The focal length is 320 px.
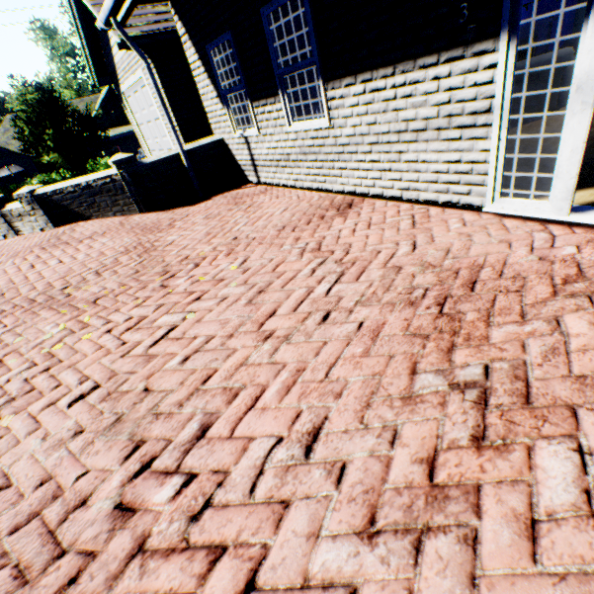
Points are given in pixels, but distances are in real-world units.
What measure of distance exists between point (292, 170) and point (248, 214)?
1.30 meters

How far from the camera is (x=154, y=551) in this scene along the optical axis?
58.0 inches

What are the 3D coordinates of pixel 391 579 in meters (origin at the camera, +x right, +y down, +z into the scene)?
(0.36, 1.07, 1.22)

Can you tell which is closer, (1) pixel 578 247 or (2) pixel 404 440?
(2) pixel 404 440

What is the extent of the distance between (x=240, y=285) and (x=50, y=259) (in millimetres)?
3982

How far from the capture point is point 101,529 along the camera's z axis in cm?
160

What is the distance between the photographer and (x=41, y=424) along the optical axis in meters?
2.27

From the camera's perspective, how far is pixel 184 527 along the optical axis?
1530 millimetres

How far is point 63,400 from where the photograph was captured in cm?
243

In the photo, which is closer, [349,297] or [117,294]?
[349,297]

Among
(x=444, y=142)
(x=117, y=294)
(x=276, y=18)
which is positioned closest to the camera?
(x=444, y=142)

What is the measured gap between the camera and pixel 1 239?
17.1 meters

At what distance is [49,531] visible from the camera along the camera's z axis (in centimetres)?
165

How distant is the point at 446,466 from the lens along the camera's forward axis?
4.93 ft

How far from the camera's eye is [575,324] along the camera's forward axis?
2.02 meters

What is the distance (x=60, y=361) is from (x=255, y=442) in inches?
85.6

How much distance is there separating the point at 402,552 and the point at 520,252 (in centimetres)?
258

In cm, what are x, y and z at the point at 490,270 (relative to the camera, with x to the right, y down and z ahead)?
(164, -23, 267)

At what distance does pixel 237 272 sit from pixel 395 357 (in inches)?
84.1

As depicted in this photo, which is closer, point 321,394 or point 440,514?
point 440,514

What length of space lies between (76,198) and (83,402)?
236 inches

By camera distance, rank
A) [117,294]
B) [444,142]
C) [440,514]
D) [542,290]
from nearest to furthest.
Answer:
[440,514]
[542,290]
[444,142]
[117,294]

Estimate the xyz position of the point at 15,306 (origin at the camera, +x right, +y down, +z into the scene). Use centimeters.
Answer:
(-355, 12, 399)
